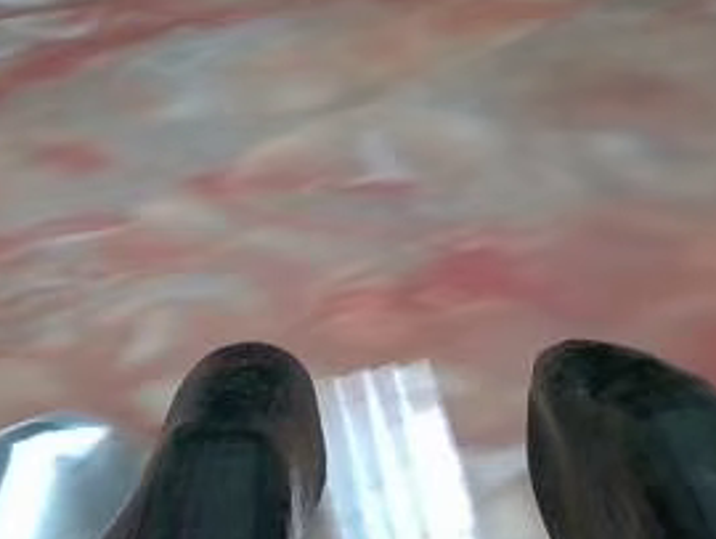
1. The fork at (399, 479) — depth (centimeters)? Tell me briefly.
Estimated at 20.1 cm.
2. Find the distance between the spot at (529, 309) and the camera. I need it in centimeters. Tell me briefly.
That's 26.0 cm.
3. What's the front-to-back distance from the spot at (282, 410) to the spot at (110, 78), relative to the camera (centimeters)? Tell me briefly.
Approximately 28.4 cm.
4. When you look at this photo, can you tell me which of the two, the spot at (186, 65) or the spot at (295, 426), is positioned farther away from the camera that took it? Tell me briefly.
The spot at (186, 65), it's more distant.
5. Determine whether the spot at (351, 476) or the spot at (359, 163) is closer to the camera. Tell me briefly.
The spot at (351, 476), I think.
